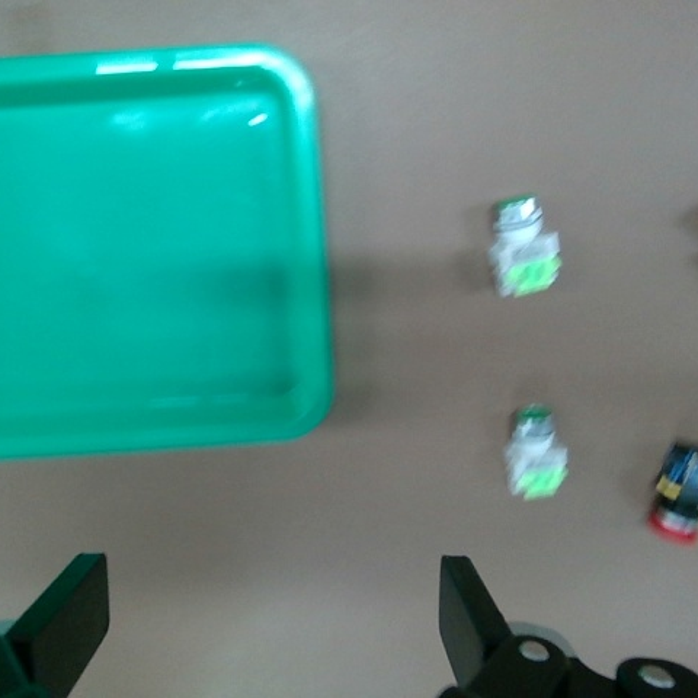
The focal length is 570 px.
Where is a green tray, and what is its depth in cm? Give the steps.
Location: (316, 217)
Edge pixels: (70, 55), (94, 453)
Apparent size = √((94 − 70)² + (453 − 55)²) = 399 px
Real size ≈ 26.4 cm
Distance from the camera = focal length × real size / apparent size = 570 × 26.4 / 399 = 37.7 cm
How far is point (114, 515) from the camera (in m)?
0.469
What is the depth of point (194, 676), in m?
0.528
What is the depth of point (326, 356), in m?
0.399
